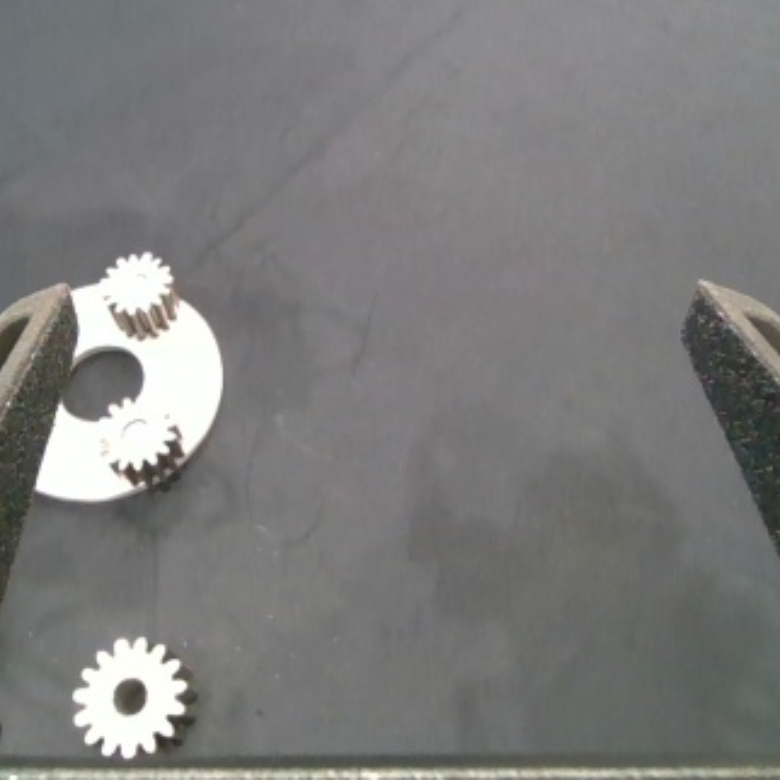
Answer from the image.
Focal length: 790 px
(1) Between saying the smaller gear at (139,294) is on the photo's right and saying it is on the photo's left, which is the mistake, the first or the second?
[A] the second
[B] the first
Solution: [B]
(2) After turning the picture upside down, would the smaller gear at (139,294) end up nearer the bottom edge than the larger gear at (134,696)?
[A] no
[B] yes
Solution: [B]
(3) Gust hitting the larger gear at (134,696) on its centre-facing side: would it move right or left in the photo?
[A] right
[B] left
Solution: [B]
